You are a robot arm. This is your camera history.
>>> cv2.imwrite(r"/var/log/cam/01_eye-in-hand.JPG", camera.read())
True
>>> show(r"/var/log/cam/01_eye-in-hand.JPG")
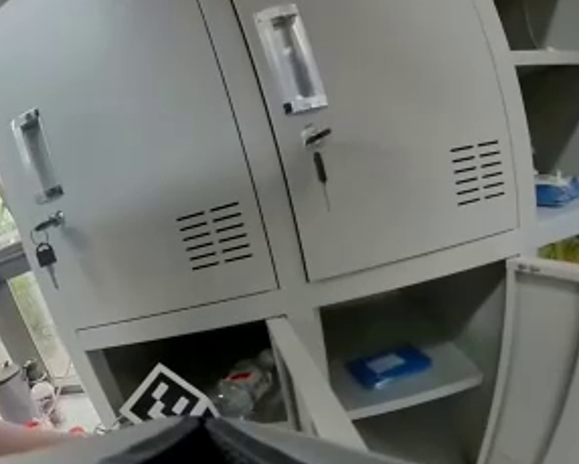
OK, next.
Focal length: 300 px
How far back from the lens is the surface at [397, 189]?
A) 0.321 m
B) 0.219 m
A)
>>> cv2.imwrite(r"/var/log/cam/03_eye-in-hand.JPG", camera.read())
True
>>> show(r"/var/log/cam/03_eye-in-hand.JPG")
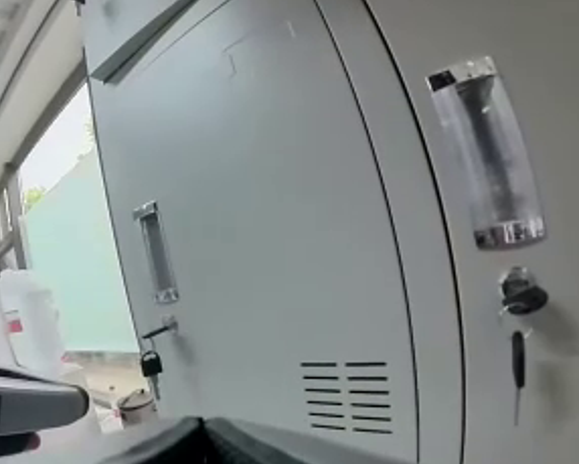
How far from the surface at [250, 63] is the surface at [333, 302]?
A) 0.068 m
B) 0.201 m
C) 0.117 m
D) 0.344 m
B)
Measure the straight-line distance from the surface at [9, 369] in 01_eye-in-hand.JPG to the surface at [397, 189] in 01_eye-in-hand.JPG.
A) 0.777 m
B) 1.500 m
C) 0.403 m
B)
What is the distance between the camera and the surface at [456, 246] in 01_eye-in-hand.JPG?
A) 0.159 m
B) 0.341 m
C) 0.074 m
B)
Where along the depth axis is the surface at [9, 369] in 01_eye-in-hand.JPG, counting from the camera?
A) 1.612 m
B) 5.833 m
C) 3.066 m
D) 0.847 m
D)
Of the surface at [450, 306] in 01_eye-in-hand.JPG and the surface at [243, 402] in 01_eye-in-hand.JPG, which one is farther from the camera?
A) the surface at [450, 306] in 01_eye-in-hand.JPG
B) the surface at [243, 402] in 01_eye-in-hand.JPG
A)
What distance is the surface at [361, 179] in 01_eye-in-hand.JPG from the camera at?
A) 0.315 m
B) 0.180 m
A)
